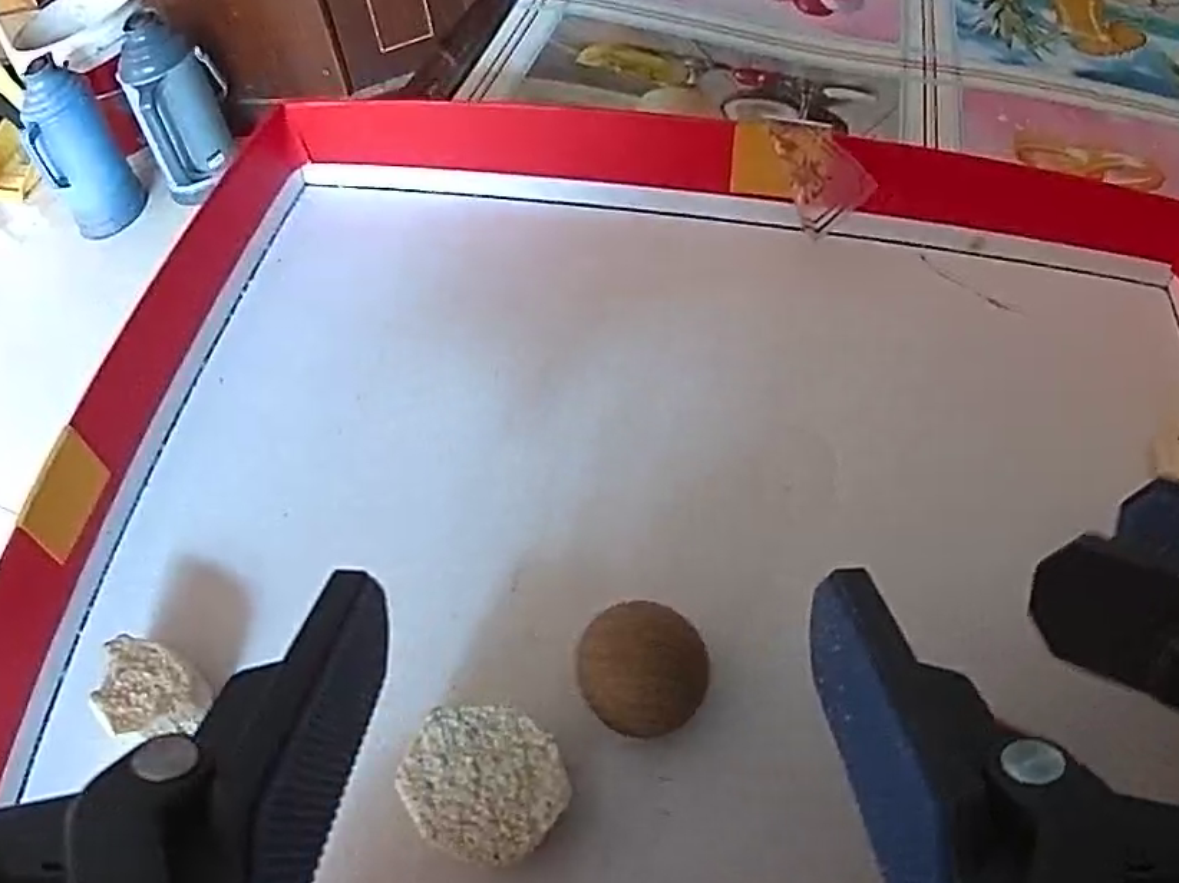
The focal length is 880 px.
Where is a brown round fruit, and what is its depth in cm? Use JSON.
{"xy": [640, 662], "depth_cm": 13.2}
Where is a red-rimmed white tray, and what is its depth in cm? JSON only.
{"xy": [519, 364], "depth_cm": 19.7}
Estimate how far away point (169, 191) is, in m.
1.481
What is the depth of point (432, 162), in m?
0.233
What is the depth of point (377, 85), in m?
1.482
